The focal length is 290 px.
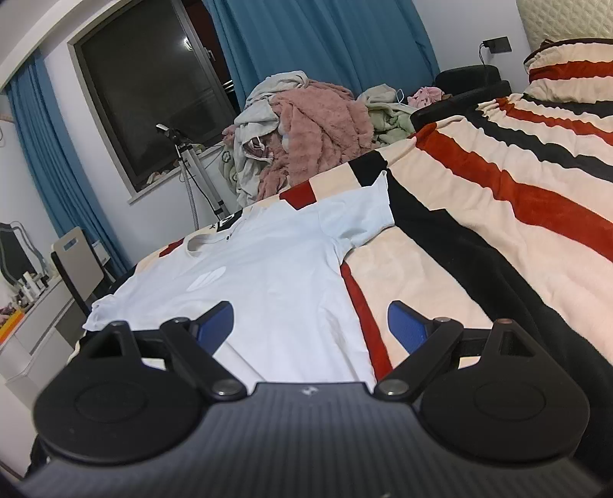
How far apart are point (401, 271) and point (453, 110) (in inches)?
43.80

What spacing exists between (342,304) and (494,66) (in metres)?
1.70

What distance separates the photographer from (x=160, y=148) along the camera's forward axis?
1748 mm

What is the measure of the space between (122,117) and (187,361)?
222.3cm

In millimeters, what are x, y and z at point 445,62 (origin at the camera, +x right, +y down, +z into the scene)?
(953, -1236, 1565)

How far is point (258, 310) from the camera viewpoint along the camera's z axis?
0.39 m

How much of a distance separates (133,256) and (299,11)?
209.6 cm

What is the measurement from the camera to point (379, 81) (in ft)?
5.50

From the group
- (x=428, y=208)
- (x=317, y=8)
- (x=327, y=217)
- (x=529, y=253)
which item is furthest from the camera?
(x=317, y=8)

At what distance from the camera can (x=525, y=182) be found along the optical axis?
389mm

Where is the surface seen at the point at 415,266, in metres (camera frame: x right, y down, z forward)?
(0.140, 0.039, 0.360)

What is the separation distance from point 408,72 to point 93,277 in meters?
2.40

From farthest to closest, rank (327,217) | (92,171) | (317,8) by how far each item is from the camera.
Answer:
(92,171) → (317,8) → (327,217)

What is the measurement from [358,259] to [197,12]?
6.826 feet

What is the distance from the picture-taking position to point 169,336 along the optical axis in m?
0.08

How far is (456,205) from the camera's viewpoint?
0.43 m

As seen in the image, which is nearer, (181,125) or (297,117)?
(297,117)

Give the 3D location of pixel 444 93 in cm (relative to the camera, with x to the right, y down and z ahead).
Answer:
(83.8, -90.5, 148.3)

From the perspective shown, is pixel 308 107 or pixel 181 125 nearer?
pixel 308 107

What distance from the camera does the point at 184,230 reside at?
1868 mm

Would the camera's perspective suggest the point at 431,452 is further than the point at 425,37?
No

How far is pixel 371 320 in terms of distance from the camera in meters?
0.31

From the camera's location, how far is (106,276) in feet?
4.54
